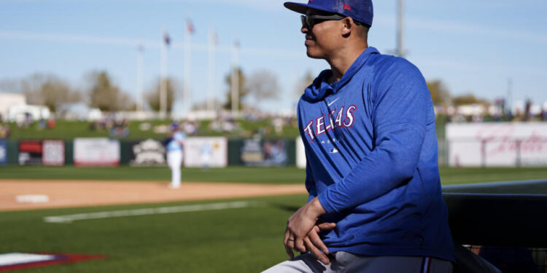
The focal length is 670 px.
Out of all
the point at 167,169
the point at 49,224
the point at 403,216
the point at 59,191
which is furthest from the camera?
the point at 167,169

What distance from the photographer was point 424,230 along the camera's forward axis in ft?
7.30

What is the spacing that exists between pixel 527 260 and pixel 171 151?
18276mm

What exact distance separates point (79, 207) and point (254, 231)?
247 inches

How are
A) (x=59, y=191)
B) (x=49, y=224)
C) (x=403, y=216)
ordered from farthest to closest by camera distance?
(x=59, y=191) → (x=49, y=224) → (x=403, y=216)

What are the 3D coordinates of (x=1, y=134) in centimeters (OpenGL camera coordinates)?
(-2070, 17, -5059)

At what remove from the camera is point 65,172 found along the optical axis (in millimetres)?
32375

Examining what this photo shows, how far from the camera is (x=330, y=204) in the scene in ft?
7.36

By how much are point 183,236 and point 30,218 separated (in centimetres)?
449

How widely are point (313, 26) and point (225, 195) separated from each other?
641 inches

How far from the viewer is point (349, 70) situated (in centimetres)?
243

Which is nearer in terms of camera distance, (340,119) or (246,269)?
(340,119)

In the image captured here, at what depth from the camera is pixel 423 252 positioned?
2207 millimetres

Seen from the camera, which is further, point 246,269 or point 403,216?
point 246,269

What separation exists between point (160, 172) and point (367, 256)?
30274mm

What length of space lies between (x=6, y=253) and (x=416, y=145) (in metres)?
7.64

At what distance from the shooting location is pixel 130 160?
127 ft

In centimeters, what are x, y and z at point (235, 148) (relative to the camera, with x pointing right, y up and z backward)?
(-214, -67, -3800)

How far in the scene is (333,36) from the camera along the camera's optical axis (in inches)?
96.7

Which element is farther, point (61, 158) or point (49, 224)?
point (61, 158)

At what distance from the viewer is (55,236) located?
398 inches

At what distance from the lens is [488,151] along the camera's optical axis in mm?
35562

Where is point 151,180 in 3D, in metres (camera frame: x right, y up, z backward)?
(-4.69, -1.71, -25.56)
